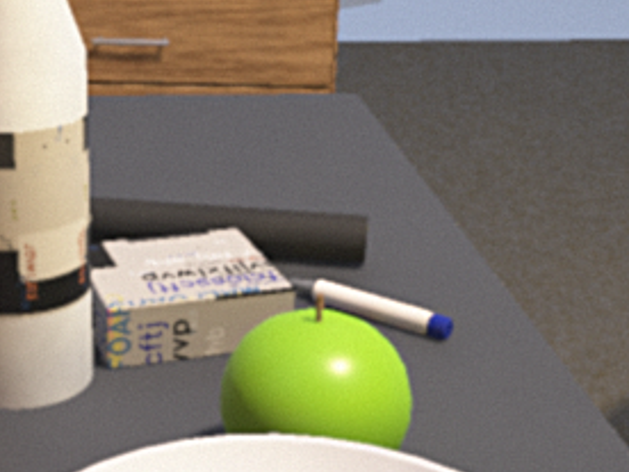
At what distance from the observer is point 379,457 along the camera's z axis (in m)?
0.375

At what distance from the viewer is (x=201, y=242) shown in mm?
561

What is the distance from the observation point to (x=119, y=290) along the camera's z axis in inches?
19.83

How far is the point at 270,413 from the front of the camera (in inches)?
15.35

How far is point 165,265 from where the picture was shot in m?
0.533

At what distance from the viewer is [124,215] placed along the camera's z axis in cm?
61.5

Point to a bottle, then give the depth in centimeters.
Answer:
[12,126], 41.9 centimeters

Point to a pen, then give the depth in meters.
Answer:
[377, 308], 0.553 meters

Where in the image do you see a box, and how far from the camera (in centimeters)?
(181, 297), 50.0 centimeters

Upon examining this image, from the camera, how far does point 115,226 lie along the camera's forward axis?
61.5 cm

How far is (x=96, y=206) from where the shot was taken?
618 mm
